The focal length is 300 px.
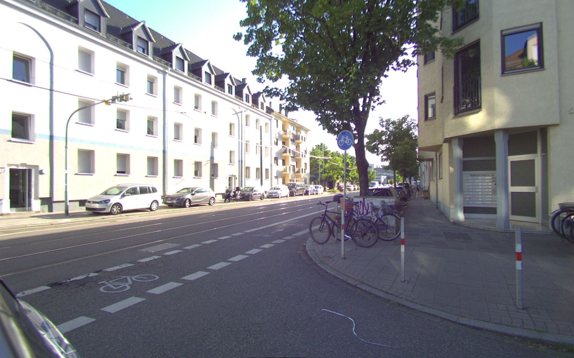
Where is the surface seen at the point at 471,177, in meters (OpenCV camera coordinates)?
(6.94, -0.03, 10.98)

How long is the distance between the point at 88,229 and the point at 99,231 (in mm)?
611

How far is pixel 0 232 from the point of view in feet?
33.5

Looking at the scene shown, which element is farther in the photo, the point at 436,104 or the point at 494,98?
the point at 436,104

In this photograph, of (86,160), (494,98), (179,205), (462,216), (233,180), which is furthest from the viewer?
(233,180)

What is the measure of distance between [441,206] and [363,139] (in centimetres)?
876

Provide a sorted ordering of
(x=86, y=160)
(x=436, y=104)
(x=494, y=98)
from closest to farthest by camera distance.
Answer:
(x=494, y=98) < (x=436, y=104) < (x=86, y=160)

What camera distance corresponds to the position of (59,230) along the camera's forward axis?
10.0m

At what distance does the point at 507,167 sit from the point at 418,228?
10.3 feet

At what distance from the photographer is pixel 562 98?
25.7 feet

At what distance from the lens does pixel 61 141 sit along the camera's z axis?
1722cm

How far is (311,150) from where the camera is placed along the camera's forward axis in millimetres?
64131

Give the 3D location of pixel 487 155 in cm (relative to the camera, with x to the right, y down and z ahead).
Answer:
(739, -78, 1077)

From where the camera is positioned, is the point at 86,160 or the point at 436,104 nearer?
the point at 436,104

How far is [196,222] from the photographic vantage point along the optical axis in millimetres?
11646

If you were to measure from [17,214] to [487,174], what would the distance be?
21.3m

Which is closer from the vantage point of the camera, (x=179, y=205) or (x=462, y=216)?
(x=462, y=216)

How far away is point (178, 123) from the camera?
26162 mm

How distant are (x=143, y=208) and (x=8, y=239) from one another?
10.8 meters

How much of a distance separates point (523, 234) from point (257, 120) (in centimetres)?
3398

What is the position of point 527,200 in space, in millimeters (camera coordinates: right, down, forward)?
(8167, 730, 9949)

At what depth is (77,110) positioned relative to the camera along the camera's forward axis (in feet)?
60.2

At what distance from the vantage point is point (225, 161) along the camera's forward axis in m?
32.1
